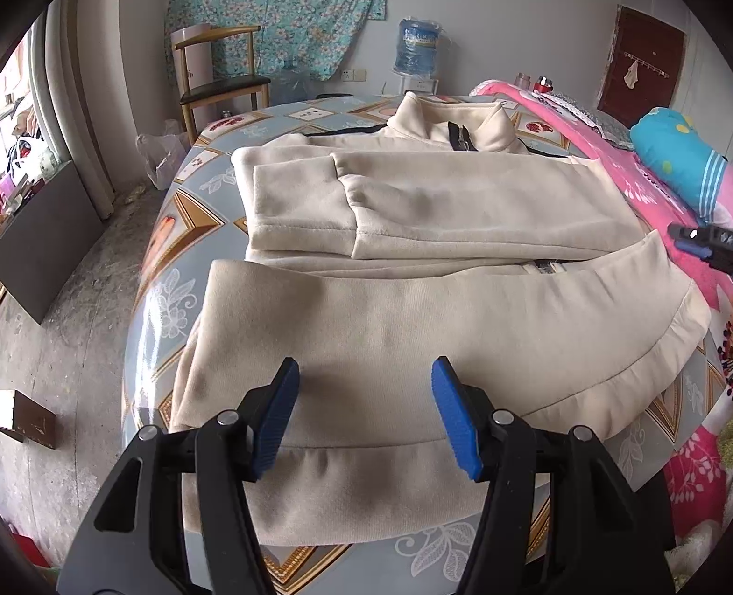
> Judging from the image, how far is the patterned cloth at (178, 294) from the wooden chair at (219, 84) in centimeters? Number only.
139.2
> Depth comparison between point (547, 213) and the patterned cloth at (178, 294): which is farther?
point (547, 213)
> what depth is the cream jacket at (410, 257) at
In centimeters, please. Number only.
17.3
> Work out how far the wooden chair at (219, 84) is from the camera's viewpoint. In centimeters, please. Number only.
94.0
> How far does the camera sit from point (414, 400) in centimeters? Number only.
12.0
